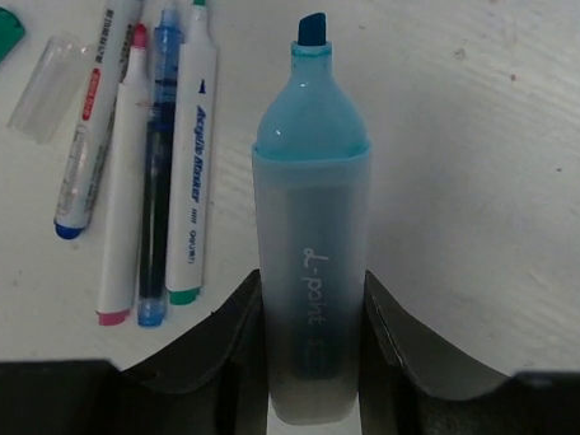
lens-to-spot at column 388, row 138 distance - 16.1 cm
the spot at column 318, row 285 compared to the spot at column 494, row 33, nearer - The spot at column 318, row 285
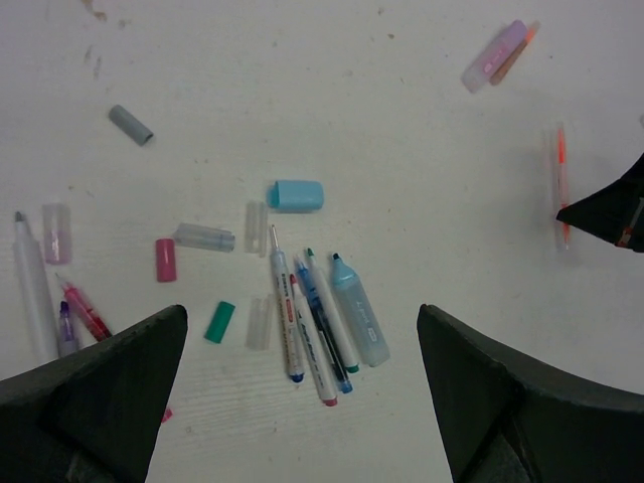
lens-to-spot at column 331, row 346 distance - 32.4 cm
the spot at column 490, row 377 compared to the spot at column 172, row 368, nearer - The spot at column 490, row 377
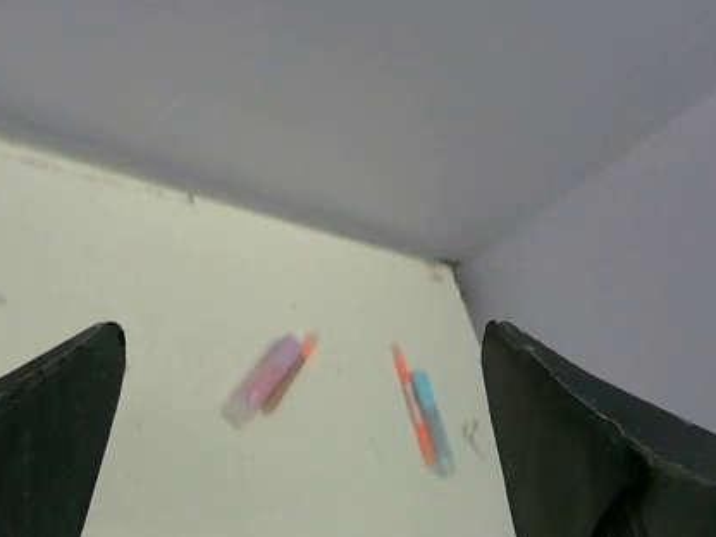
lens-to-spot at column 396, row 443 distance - 72.3 cm
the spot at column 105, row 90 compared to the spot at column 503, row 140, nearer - The spot at column 105, row 90
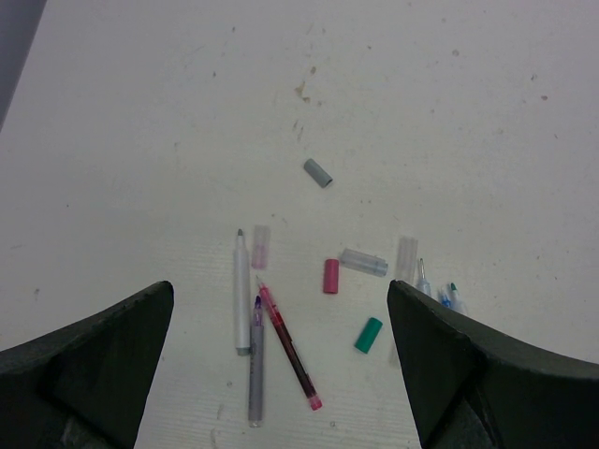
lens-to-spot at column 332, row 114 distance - 37.9 cm
